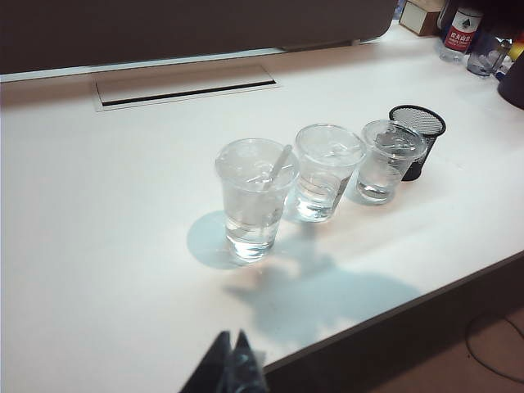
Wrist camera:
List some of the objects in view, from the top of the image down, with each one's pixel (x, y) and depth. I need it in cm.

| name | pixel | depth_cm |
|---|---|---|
| brown cardboard box | [419, 16] | 115.6 |
| plastic water bottle | [466, 22] | 97.7 |
| black monitor | [35, 34] | 70.2 |
| black mesh pen holder | [430, 124] | 61.6 |
| clear plastic cup | [393, 146] | 54.0 |
| clear plastic cup | [329, 155] | 48.7 |
| clear straw | [277, 168] | 41.7 |
| clear plastic cup | [254, 201] | 40.4 |

